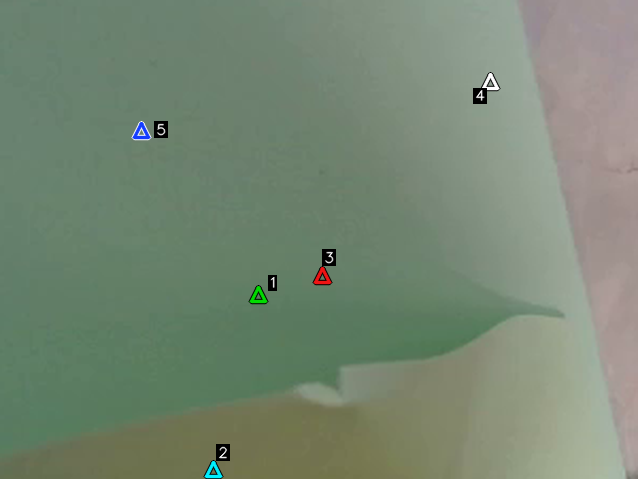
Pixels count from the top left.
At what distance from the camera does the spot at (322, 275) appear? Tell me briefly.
Estimated at 6.9cm.

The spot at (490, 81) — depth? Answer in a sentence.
The spot at (490, 81) sits about 7.0cm away.

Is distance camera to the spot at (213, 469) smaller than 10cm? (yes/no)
Yes.

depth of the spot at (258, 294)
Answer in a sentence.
That's 6.7cm.

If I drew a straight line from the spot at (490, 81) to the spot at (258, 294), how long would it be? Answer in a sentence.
It's about 2.6cm.

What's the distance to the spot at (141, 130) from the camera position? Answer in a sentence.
The camera is 5.8cm from the spot at (141, 130).

